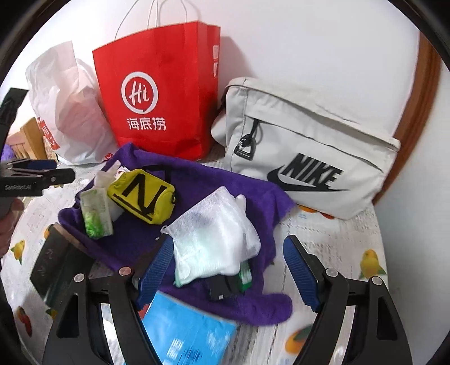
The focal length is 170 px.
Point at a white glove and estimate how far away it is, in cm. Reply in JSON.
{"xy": [216, 239], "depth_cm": 18.1}
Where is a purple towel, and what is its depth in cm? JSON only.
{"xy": [202, 180], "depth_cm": 30.3}
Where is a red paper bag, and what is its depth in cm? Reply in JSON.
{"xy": [157, 90], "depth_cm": 23.5}
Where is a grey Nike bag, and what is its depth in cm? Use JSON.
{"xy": [304, 152], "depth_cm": 23.1}
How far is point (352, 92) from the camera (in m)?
0.268
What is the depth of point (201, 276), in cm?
18.1
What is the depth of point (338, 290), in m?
0.055
